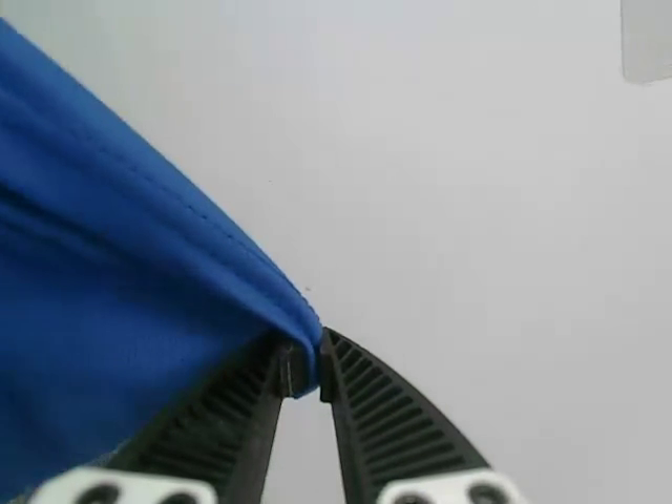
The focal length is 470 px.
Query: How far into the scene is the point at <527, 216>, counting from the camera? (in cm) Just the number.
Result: 27.7
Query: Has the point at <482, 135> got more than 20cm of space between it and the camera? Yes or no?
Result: Yes.
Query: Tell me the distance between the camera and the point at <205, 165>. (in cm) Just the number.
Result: 28.3
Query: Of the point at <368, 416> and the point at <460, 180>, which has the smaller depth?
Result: point at <368, 416>
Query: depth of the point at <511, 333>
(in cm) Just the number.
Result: 28.6
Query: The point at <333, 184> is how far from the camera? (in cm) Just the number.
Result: 27.9
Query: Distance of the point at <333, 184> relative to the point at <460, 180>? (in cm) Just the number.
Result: 7.5
